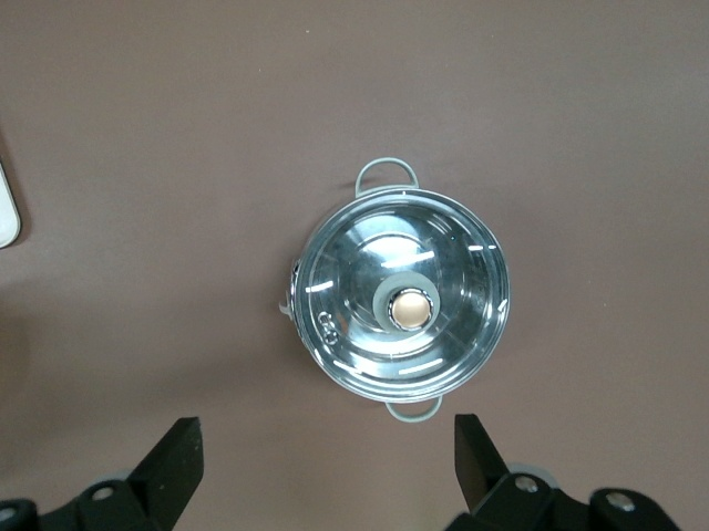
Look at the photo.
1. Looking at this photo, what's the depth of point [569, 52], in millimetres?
I'd say 579 millimetres.
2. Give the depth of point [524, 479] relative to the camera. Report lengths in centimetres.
Depth: 10.5 centimetres.
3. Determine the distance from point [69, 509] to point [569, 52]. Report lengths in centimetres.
Just about 69.3 centimetres.
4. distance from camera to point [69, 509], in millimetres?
Point [69, 509] sits about 101 millimetres away.
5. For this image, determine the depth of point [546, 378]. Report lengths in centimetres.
Approximately 63.7 centimetres.
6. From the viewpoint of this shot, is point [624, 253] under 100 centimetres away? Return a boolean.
True
